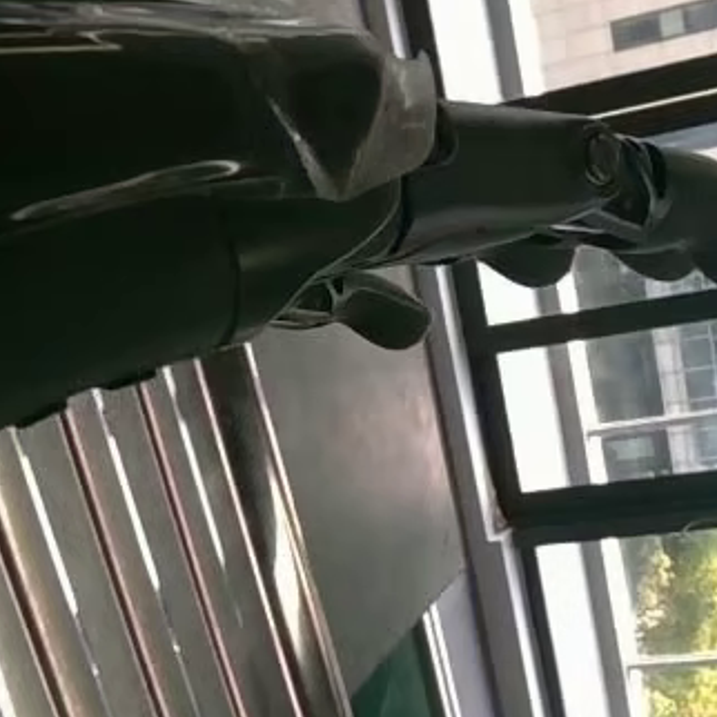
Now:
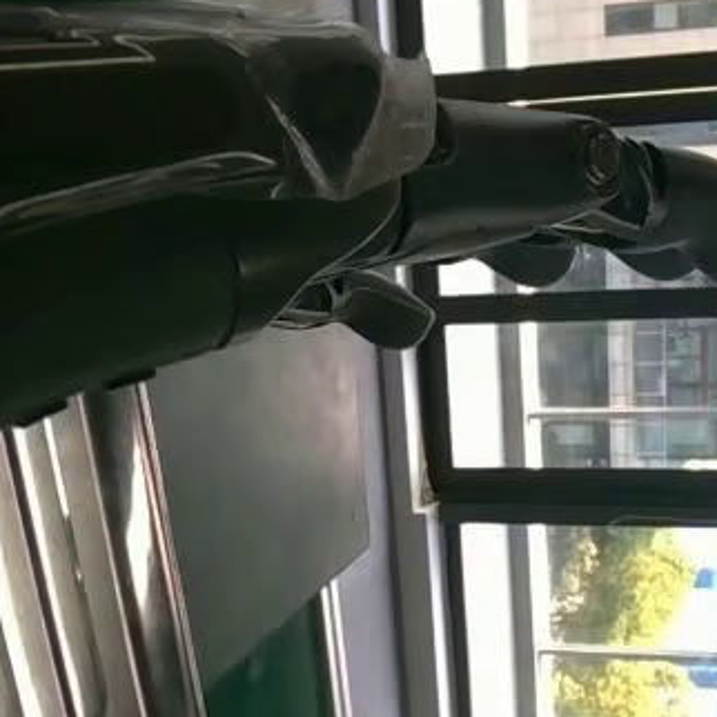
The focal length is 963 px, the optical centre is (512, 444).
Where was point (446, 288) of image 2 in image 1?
[494, 316]
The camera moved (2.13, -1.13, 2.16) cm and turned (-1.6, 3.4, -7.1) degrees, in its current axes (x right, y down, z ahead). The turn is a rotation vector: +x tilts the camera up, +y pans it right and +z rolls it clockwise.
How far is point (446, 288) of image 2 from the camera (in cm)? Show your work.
Match in image 1: (494, 316)
Lens distortion: small
Without the rotation = (494, 316) rotated by (1.6, -3.4, 7.1) degrees = (454, 283)
Parallax in x = 454 - 446 = 8 px, too small to triangulate
Depth ≈ 338.4 cm
